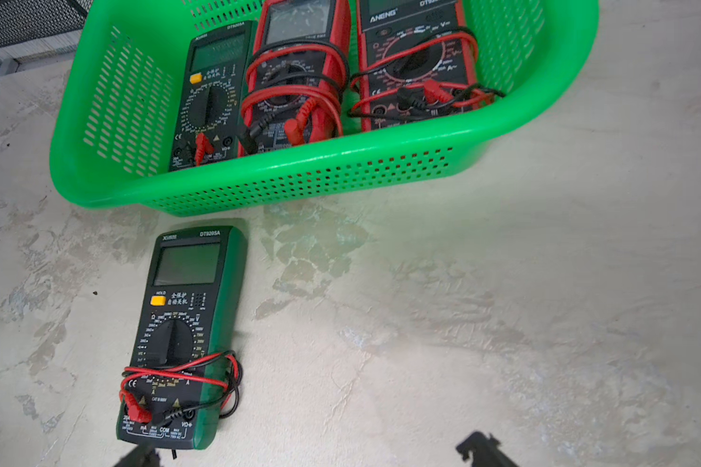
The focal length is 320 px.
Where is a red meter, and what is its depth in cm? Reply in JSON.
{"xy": [298, 68], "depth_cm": 26.4}
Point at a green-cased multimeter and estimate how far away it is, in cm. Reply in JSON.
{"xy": [194, 281], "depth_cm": 27.5}
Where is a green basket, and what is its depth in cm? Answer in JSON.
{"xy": [535, 35], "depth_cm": 18.7}
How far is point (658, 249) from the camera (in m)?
0.21
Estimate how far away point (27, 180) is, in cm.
43.9
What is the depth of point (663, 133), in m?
0.22
